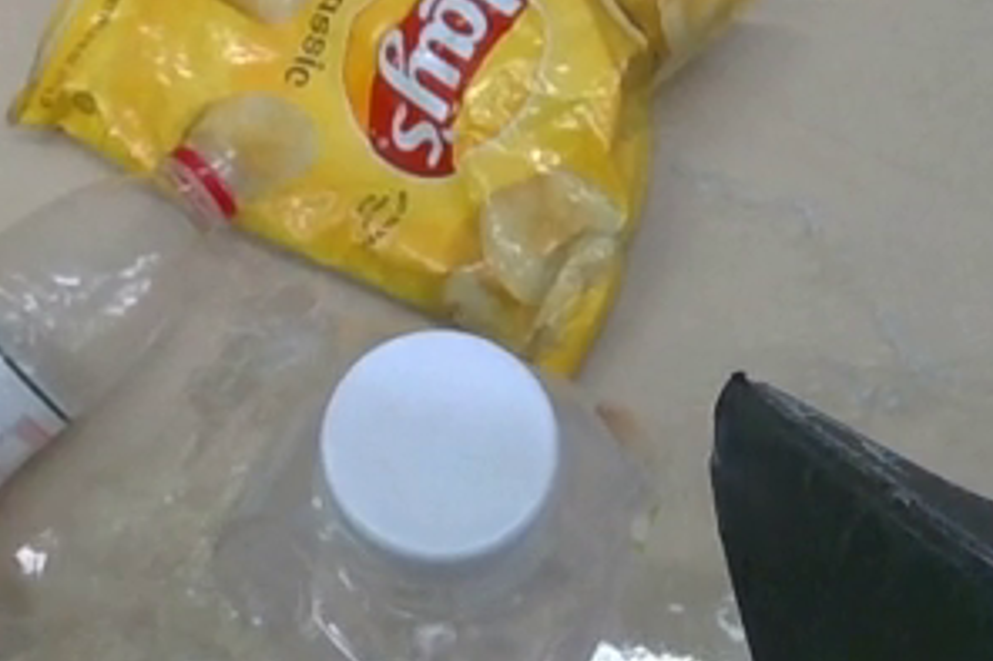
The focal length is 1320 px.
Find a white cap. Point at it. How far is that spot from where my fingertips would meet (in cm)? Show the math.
Where the fingertips would meet: pixel (326, 410), depth ≈ 14.9 cm
White cap: pixel (434, 431), depth ≈ 21.5 cm
Forward = object depth - fingertip depth = 21.5 - 14.9 = 6.6 cm
Right of the fingertips ≈ 1.7 cm
Down from the fingertips ≈ 1.1 cm
Straight-line distance = sqrt(forward^2 + right^2 + down^2) = sqrt(6.6^2 + 1.7^2 + 1.1^2) = 6.9 cm
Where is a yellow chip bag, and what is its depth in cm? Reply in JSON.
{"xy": [451, 62], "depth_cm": 45.4}
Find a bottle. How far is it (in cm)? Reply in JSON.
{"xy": [427, 535], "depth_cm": 20.8}
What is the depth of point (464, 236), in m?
0.44
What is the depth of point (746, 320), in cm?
45.4
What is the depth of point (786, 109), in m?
0.48
